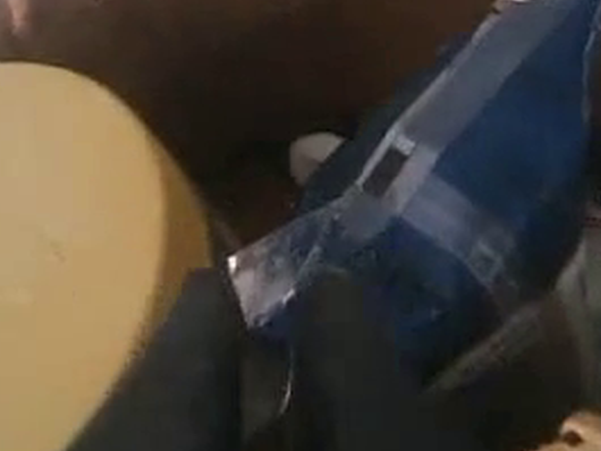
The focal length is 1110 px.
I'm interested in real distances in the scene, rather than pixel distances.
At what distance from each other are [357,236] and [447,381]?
38 millimetres

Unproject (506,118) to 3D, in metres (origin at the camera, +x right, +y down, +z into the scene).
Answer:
(0.039, -0.020, 0.210)

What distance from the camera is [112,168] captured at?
0.619 ft

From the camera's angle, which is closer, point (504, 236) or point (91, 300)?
point (91, 300)

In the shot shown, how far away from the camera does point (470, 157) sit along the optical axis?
208 millimetres

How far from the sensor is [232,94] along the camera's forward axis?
0.31 metres

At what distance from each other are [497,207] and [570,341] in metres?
0.05

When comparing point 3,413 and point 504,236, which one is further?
point 504,236

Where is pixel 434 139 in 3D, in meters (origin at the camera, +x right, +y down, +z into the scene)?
(0.025, -0.016, 0.210)

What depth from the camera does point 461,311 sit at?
0.21 m

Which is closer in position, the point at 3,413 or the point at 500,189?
the point at 3,413

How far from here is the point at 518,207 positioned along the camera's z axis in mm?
209

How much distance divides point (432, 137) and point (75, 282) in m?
0.07

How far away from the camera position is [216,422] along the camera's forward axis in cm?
8.9

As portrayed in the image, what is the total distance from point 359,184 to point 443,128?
1.9 cm

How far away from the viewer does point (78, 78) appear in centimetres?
20.2

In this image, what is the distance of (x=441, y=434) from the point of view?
0.288 ft

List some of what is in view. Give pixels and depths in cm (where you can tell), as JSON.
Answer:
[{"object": "long dark-blue packet", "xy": [481, 175], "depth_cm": 20.8}, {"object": "small white cap", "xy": [316, 155]}]
